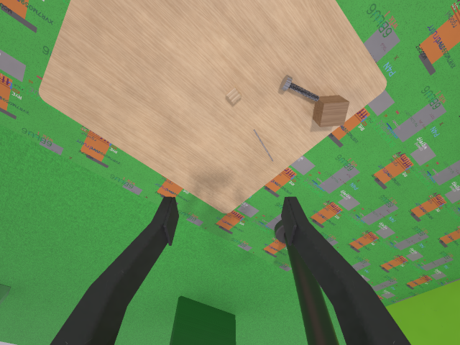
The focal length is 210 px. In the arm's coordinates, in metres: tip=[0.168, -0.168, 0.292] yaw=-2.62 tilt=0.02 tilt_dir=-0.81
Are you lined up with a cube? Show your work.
Cube: at (233, 94)
Going straight down, the gripper lands at: (230, 95)
Gap right in the picture ≈ 0.006 m
Gap up in the picture ≈ 0.002 m
Picture right, in the arm's axes = (cos(yaw), sin(yaw)) = (cos(-2.62), sin(-2.62)) = (-0.867, -0.498)
Picture up, in the arm's axes = (-sin(yaw), cos(yaw)) = (0.498, -0.867)
Move = gap right × picture right + gap up × picture up = 0.006 × (-0.867, -0.498) + 0.002 × (0.498, -0.867) = (-0.004, -0.005) m
New position = tip + move = (0.168, -0.168) + (-0.004, -0.005) = (0.164, -0.173) m
Distance to move = √((-0.004)² + (-0.005)²) = 0.006 m
Lined up (within 0.02 m)? 0.006 < 0.02, so yes
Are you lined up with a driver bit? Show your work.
Driver bit: at (263, 144)
Going straight down, the gripper lands at: (230, 95)
Gap right in the picture ≈ 0.066 m
Gap up in the picture ≈ -0.100 m
Picture right, in the arm's axes = (cos(yaw), sin(yaw)) = (cos(-2.62), sin(-2.62)) = (-0.867, -0.498)
Picture up, in the arm's axes = (-sin(yaw), cos(yaw)) = (0.498, -0.867)
Move = gap right × picture right + gap up × picture up = 0.066 × (-0.867, -0.498) + (-0.100) × (0.498, -0.867) = (-0.107, 0.054) m
New position = tip + move = (0.168, -0.168) + (-0.107, 0.054) = (0.061, -0.114) m
Distance to move = √((-0.107)² + 0.054²) = 0.120 m
Lined up (within 0.02 m)? 0.120 ≥ 0.02, so no
